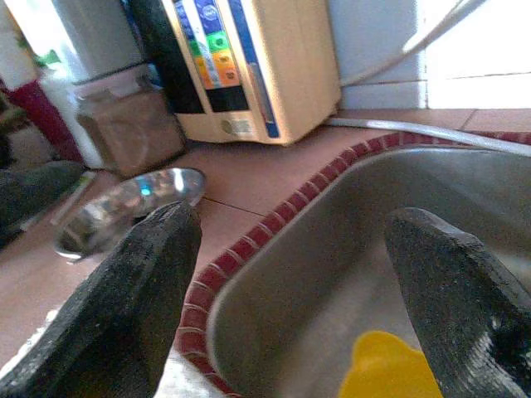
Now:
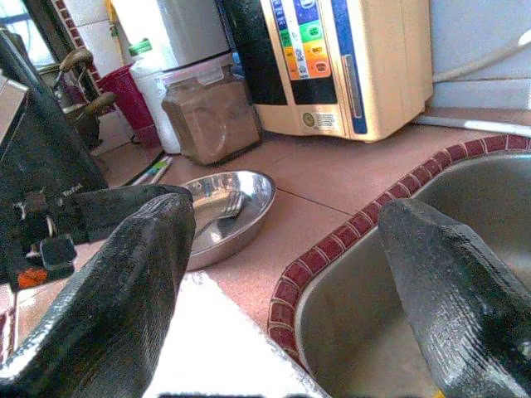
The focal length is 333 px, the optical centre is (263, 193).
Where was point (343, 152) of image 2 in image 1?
[262, 156]
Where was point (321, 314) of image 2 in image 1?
[238, 315]
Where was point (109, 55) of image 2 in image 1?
[17, 68]
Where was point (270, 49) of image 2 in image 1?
[182, 59]
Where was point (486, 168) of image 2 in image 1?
[386, 163]
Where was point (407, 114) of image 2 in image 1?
[316, 117]
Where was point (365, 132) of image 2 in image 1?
[277, 136]
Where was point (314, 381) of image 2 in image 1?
[202, 378]
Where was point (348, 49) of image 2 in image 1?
[252, 58]
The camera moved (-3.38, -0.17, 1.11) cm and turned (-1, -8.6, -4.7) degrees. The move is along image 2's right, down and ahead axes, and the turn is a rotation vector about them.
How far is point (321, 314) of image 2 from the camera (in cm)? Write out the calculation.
Same point in image 1: (238, 315)
Lens distortion: small
Corrected for the turn = (238, 315) rotated by (1, 8.6, 4.7) degrees = (278, 308)
Disparity in x = 278 − 321 = -43 px
Pixels from centre = 278 − 263 = 15 px
Depth = (focal length × move right − pixels from centre × move ahead) / disparity = (333 × (-3.38) − 15 × 1.11) / (-43) = (-1125.54 − 16.65) / (-43) = -1142.19 / (-43) = 26.6 cm
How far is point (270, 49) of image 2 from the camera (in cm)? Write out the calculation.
Same point in image 1: (182, 59)
Lens distortion: small
Corrected for the turn = (182, 59) rotated by (1, 8.6, 4.7) degrees = (244, 51)
Disparity in x = 244 − 270 = -26 px
Pixels from centre = 244 − 263 = -19 px
Depth = (focal length × move right − pixels from centre × move ahead) / disparity = (333 × (-3.38) − (-19) × 1.11) / (-26) = (-1125.54 − (-21.09)) / (-26) = -1104.45 / (-26) = 42.5 cm
